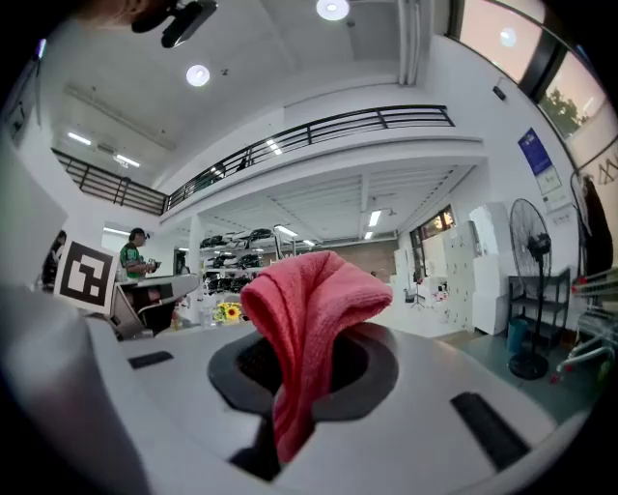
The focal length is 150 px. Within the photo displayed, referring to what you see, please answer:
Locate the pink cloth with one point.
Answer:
[307, 291]

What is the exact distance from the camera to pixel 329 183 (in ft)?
8.676

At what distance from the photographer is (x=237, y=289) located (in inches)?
89.03

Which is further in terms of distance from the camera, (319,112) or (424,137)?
(319,112)

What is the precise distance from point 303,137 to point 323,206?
166.4cm

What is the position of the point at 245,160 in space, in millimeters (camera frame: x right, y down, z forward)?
(-1340, -1718, 2742)

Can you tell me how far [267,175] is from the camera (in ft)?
7.217

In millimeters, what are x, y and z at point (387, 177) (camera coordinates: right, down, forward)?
(1546, -1244, 2496)

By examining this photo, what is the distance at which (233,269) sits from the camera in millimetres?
2249

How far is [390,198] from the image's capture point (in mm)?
3335

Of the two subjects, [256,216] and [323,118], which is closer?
[323,118]

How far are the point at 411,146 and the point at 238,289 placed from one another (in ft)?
11.249

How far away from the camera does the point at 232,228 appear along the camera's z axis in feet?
14.790

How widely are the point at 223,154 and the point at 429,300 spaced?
7.980 m

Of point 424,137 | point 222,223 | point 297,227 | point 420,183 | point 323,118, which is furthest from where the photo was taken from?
point 297,227

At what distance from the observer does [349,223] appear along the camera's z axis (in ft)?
16.199

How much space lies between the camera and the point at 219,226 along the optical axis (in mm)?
4147

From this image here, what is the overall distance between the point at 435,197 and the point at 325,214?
300.8 centimetres
